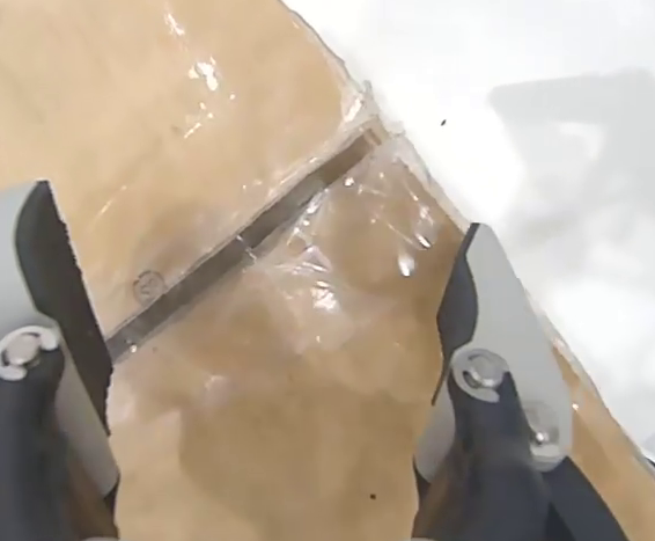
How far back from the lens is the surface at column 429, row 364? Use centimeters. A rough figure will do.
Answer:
About 15 cm.
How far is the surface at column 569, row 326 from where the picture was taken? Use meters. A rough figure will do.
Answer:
About 0.30 m.
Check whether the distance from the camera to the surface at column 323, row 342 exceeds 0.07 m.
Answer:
yes
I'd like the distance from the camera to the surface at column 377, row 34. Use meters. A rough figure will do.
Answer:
Depth: 0.31 m.
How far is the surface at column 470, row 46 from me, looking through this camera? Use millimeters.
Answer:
Its depth is about 309 mm.
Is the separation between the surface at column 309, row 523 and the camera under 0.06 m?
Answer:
no
